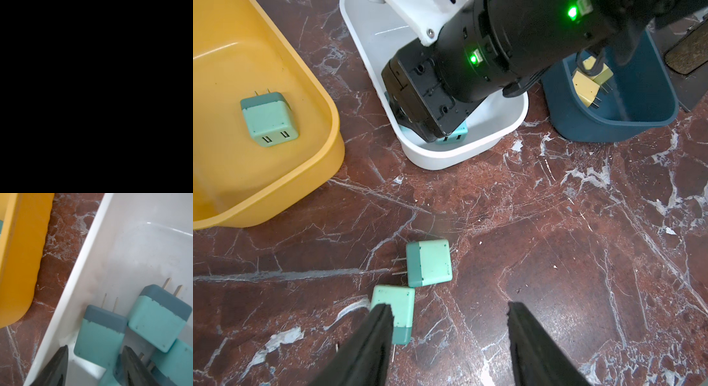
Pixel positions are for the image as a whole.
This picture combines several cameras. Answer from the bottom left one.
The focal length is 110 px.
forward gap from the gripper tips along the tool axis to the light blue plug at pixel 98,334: 1.1 centimeters
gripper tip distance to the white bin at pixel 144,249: 11.6 centimeters
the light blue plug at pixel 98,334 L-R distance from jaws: right: 0.4 centimeters
